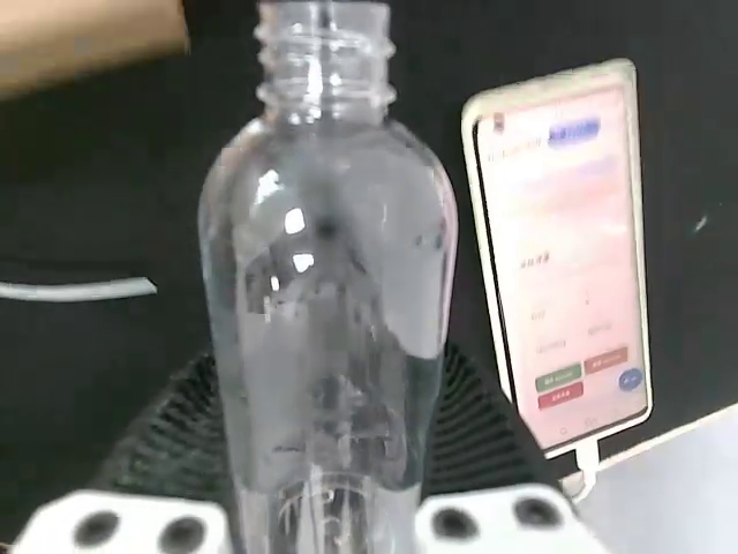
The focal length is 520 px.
Question: What size is the phone along its longest edge?
A: 17.3 cm
B: 24.3 cm
Answer: A

